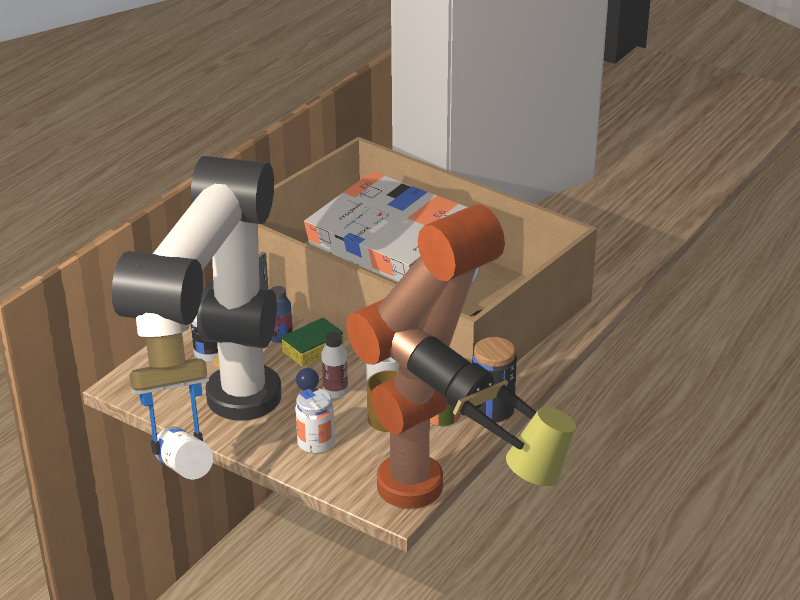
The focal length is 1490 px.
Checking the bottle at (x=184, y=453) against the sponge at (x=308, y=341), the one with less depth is the bottle.
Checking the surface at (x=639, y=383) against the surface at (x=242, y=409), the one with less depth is the surface at (x=242, y=409).
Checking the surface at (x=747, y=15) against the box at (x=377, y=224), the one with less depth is the box at (x=377, y=224).
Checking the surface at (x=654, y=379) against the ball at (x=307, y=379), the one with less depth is the ball at (x=307, y=379).
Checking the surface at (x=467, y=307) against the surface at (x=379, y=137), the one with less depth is the surface at (x=467, y=307).
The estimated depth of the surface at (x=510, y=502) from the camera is 3.76 metres.
